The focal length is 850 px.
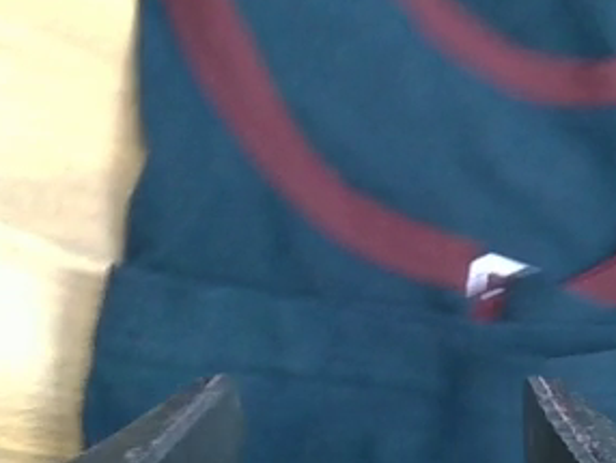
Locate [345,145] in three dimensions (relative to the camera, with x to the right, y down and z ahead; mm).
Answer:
(14, -30, 299)

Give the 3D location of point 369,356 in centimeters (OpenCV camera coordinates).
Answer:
(2.1, 4.3, 28.8)

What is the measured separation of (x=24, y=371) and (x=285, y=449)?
0.082 metres

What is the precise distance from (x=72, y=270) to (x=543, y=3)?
8.77 inches

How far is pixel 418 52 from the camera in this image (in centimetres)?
32.1

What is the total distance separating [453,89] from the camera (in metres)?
0.326

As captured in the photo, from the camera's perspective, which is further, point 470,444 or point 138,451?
point 470,444

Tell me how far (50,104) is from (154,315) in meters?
0.068

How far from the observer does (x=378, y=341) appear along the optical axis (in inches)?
11.44

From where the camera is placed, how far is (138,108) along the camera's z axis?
27.0 cm

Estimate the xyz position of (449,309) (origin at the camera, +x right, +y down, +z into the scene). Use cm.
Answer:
(5.2, 2.9, 30.6)

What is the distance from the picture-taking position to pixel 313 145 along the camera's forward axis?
293 millimetres

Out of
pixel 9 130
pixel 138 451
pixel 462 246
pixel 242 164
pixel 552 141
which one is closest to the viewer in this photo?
pixel 138 451

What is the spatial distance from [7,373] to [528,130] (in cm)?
21.4

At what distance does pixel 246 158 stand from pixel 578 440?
19.1 centimetres

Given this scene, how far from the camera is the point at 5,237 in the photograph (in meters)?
0.247

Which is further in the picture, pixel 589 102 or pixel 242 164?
pixel 589 102

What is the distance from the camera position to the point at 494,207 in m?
0.324

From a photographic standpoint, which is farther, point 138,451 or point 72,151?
point 72,151

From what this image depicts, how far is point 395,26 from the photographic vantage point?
31.8 cm

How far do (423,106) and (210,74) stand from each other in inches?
3.27

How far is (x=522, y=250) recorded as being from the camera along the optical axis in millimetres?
326

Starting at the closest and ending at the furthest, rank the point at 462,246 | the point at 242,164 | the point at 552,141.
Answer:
the point at 242,164
the point at 462,246
the point at 552,141
